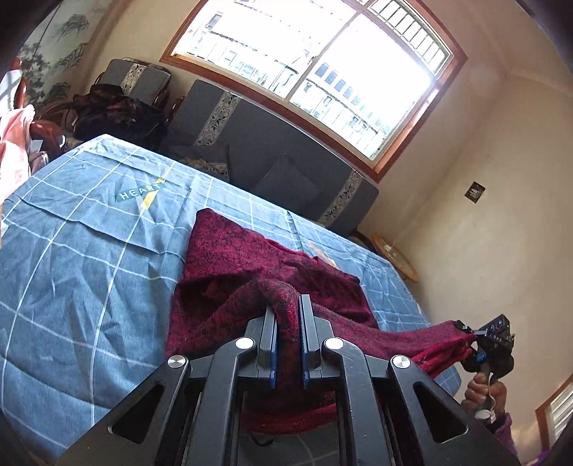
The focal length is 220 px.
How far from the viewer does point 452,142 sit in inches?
62.94

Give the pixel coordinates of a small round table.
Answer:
(394,255)

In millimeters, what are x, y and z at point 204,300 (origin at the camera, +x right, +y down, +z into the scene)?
(-110, 80, 272)

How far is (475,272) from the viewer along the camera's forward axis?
50.31 inches

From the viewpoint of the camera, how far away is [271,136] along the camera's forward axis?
1.30 metres

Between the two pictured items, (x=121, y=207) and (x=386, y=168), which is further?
(x=386, y=168)

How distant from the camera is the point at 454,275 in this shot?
56.84 inches

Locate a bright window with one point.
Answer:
(315,61)

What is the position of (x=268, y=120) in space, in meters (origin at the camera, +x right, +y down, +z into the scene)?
(-0.118, -0.767, 1.252)

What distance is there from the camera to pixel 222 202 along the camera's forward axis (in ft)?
1.78

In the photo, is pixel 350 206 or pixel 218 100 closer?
pixel 218 100

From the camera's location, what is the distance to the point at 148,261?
0.927 feet

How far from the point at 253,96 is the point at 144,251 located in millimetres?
1408

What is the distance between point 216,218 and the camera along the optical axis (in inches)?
15.62

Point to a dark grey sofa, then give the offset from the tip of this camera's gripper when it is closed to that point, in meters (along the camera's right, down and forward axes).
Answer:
[272, 161], offset (-0.094, -0.548, 1.234)

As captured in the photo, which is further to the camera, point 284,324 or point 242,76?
point 242,76

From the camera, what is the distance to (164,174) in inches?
19.11

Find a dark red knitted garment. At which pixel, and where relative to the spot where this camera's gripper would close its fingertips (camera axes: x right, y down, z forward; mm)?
(247, 265), offset (-62, 4, 213)

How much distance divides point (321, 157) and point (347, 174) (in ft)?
0.79

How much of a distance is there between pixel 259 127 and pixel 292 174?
0.38 metres

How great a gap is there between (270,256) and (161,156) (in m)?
0.45

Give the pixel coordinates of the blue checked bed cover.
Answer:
[82, 258]
